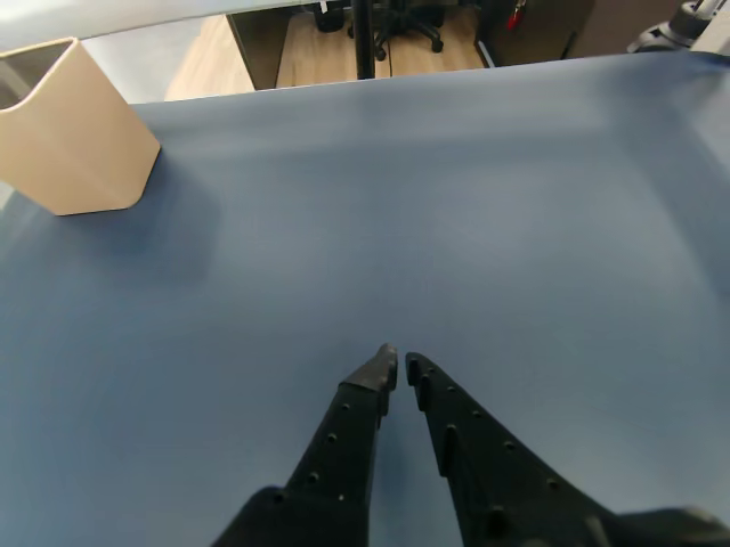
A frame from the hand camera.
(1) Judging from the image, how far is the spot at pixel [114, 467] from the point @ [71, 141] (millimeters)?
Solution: 125
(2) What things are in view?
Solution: A beige container on a blue-grey surface, a dark gripper, and the wheeled base of a chair in the background are in view.
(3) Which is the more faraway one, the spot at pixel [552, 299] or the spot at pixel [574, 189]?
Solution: spot at pixel [574, 189]
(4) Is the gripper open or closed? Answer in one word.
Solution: Closed
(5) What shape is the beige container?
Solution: It is a tall, open-topped box shape with rounded corners.
